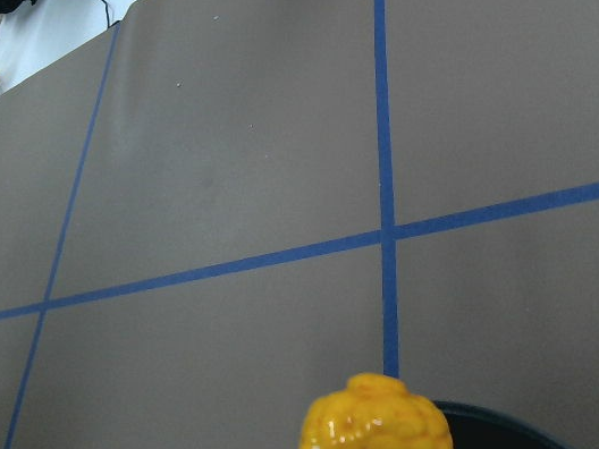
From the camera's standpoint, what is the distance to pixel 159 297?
438 mm

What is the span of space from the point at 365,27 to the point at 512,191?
196 mm

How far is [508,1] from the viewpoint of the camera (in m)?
0.351

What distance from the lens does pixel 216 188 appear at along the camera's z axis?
0.448m

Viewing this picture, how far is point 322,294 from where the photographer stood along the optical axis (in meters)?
0.348

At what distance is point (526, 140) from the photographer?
0.308 meters

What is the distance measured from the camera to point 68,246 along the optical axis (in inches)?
21.27

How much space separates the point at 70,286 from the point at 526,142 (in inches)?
16.73

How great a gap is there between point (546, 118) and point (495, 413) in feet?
0.564

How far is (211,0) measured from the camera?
56.7 centimetres

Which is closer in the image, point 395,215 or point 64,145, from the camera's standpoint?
point 395,215

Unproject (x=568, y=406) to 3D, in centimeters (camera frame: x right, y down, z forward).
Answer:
(13.0, 8.8, 24.7)

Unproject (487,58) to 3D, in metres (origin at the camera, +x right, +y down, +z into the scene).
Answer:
(0.125, -0.111, 0.344)

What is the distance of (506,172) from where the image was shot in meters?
0.307

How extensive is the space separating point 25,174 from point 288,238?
430mm

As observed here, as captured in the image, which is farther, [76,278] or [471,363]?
[76,278]

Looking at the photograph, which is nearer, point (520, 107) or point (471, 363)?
point (471, 363)

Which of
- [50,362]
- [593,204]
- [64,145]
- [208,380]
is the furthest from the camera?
[64,145]

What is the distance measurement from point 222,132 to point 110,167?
153 millimetres

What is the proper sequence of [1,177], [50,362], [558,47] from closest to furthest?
[558,47] → [50,362] → [1,177]

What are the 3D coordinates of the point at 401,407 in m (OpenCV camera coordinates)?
(0.037, 0.067, 0.191)

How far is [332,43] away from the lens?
17.10 inches

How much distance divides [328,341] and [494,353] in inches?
4.06
